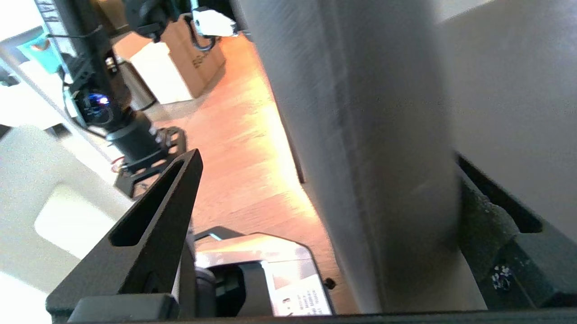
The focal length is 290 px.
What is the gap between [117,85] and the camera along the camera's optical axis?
1.627 feet

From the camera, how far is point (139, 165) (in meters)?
0.56

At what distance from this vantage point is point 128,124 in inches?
20.74

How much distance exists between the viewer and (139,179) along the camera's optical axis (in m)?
0.54

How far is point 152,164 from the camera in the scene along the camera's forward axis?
568 millimetres

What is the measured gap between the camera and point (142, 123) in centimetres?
54.4

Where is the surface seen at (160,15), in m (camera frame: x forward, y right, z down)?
(0.350, -0.160, -0.181)

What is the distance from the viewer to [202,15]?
12.86 inches

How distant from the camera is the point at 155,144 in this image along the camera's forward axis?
566 mm

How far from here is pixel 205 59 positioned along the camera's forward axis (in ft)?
6.54
